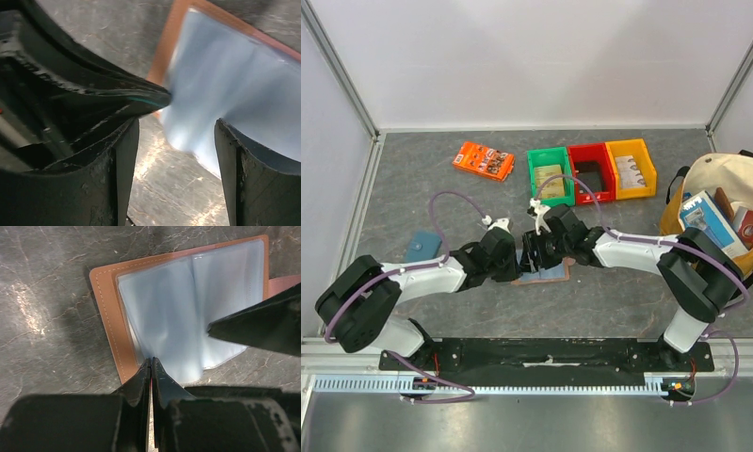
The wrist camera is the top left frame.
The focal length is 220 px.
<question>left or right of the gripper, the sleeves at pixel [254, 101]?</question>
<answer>right</answer>
